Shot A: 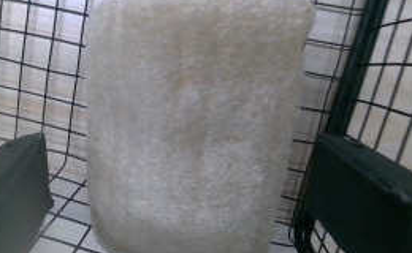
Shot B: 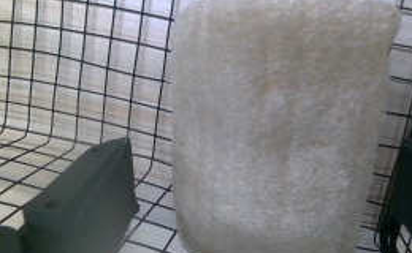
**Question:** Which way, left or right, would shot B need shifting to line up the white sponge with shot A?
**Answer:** left

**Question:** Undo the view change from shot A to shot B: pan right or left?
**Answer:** right

